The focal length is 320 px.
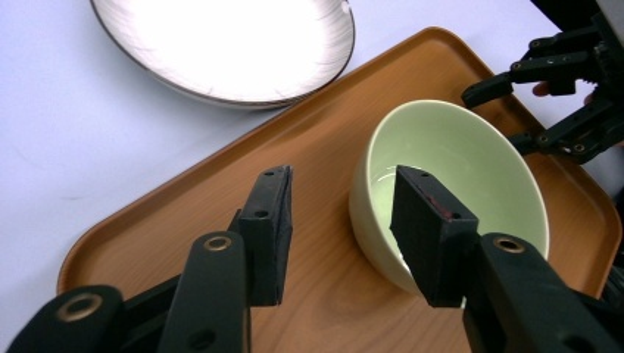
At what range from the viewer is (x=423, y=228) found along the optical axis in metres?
0.08

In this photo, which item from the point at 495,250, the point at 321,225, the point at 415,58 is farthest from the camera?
the point at 415,58

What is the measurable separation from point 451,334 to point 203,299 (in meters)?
0.27

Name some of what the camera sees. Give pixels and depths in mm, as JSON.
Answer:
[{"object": "bowl", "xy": [473, 168], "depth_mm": 284}]

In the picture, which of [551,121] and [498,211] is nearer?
[498,211]

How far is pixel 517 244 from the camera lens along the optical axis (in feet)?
0.23

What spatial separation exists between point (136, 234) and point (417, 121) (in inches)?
8.87

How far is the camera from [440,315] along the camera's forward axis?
261 mm

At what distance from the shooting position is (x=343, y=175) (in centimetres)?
28.1

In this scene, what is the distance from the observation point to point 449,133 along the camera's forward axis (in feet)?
0.91

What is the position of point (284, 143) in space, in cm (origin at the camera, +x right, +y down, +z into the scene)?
(-2.3, -2.9, 27.4)

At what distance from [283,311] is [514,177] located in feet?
0.70

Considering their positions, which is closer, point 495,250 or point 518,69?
point 495,250

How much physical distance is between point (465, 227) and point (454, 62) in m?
0.39

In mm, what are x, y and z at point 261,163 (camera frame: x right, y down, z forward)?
(-41, -10, 259)

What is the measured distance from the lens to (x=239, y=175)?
248mm

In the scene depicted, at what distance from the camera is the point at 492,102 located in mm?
387

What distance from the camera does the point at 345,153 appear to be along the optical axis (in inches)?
11.46
